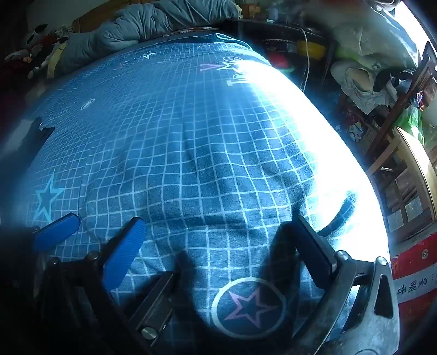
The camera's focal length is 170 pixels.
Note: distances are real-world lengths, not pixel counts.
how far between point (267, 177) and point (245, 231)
40 millimeters

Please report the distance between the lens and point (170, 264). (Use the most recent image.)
87 millimeters

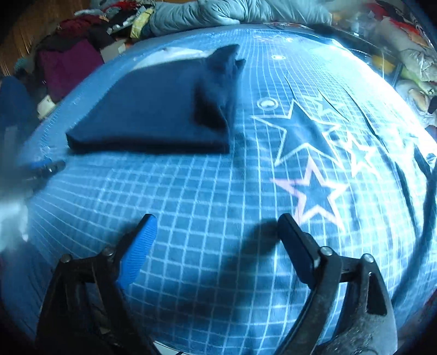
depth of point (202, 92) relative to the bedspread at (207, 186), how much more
40 millimeters

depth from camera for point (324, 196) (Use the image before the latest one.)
100 millimeters

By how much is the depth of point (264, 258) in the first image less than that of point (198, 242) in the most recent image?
53 millimeters

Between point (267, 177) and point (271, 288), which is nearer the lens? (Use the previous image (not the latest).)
point (271, 288)

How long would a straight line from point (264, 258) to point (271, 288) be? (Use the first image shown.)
19 millimeters

